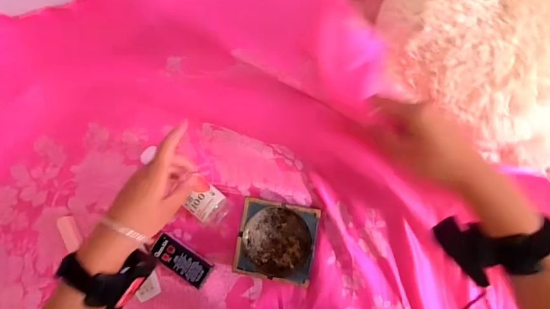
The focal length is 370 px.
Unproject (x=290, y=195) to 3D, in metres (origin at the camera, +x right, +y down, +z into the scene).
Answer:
(0.028, 0.077, 0.698)

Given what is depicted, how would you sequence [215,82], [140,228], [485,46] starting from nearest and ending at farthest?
[140,228]
[485,46]
[215,82]

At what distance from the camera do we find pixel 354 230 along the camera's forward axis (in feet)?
2.21

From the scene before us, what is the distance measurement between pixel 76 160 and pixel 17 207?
6.31 inches

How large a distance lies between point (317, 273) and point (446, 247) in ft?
1.09

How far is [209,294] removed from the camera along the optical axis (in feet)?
2.29

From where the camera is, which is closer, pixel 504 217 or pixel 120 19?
pixel 504 217

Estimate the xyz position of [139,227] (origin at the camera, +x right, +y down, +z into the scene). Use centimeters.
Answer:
(-14.1, 7.6, 37.5)

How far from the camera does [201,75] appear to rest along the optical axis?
714 mm

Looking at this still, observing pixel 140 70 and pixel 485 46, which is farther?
pixel 140 70

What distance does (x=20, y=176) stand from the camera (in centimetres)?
75.0

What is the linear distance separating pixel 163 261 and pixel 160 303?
0.09 m

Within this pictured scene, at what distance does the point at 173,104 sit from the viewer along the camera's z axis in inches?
28.70

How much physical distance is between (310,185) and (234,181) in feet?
0.48

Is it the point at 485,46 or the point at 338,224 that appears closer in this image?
the point at 485,46

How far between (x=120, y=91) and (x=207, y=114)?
0.19m

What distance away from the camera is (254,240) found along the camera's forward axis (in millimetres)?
686

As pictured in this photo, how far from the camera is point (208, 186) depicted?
2.210 feet

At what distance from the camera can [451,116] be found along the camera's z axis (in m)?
0.48

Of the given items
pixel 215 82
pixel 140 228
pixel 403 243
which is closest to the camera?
pixel 140 228

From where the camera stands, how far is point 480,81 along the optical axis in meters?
0.46

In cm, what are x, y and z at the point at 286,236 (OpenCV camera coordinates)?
(2.0, 15.3, 68.8)

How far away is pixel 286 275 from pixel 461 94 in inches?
16.33
